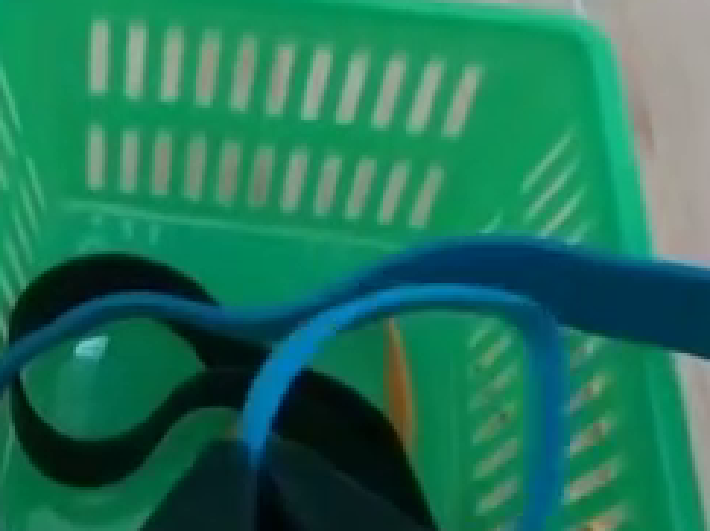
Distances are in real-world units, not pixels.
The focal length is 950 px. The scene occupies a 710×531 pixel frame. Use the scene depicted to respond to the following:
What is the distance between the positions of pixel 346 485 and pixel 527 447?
0.069 meters

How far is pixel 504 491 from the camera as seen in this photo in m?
0.173

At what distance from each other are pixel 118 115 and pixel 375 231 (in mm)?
61

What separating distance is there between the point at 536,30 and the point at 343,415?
7.6 cm

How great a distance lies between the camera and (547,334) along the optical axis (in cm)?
14.2

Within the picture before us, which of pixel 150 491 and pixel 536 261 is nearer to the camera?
pixel 536 261

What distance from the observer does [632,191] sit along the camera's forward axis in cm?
16.1

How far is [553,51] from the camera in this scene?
18.1 centimetres

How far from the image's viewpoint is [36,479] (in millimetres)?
165

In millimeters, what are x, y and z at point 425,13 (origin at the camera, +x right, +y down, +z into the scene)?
(11, -45, 177)

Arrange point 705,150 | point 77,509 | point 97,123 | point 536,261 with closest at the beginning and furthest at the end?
point 536,261
point 77,509
point 97,123
point 705,150

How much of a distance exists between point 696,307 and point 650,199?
0.111 meters

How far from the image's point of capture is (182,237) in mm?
203

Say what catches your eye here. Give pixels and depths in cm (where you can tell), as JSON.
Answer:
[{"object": "green bin", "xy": [94, 36], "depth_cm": 17.4}, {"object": "blue rubber band", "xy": [588, 310]}]

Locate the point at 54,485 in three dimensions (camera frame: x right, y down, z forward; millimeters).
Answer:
(-55, 41, 166)

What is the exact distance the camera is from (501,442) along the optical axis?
177mm

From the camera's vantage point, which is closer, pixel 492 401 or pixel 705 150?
pixel 492 401

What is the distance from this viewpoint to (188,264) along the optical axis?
20.0 centimetres
